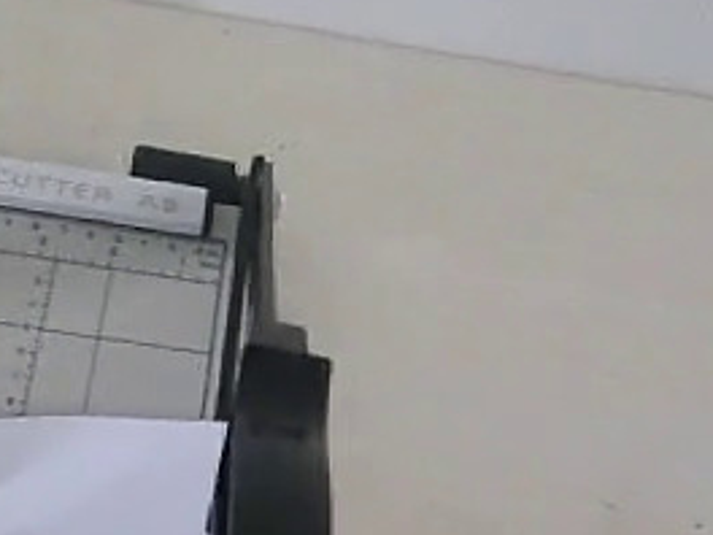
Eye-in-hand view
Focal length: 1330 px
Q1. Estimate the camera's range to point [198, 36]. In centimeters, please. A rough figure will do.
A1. About 61 centimeters from the camera.

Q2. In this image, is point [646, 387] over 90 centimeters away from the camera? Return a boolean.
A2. False

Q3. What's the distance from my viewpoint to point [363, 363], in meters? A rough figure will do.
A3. Its depth is about 0.52 meters.

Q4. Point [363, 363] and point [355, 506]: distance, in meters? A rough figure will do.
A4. Best guess: 0.06 meters.

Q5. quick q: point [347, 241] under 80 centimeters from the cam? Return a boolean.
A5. True

